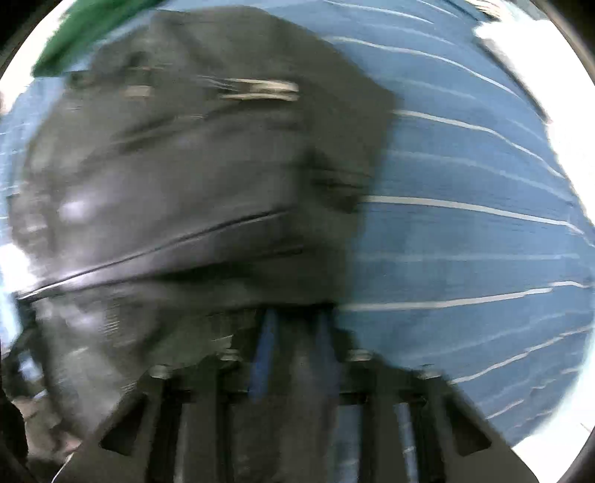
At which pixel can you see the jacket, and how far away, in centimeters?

(x=193, y=178), 10 centimeters

